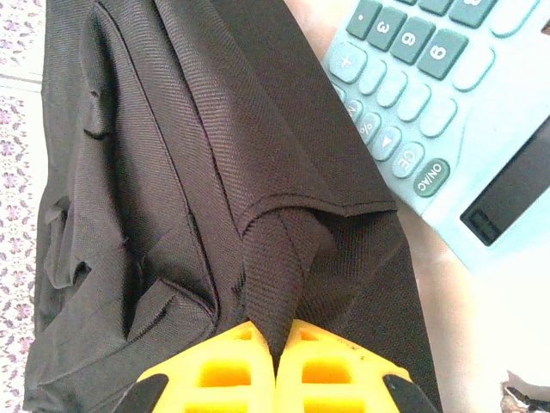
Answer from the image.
> Depth reading at the light blue calculator at (447, 103)?
13.9 centimeters.
> Could you check if the bag at (172, 172) is closer to the camera than 33 centimeters? Answer yes or no.
Yes.
> Compute the depth of the spot at (279, 125) in camera coordinates.
10.4 centimeters.
> depth from camera for the spot at (469, 228)
12.8 centimeters.
> What's the range from the camera to the spot at (20, 22)?
48.9 centimeters.
> From where the camera stands, is the spot at (100, 226) or the spot at (18, 361) closer?
The spot at (100, 226).
> camera distance: the spot at (150, 238) less than the spot at (484, 126)? Answer yes or no.
No.
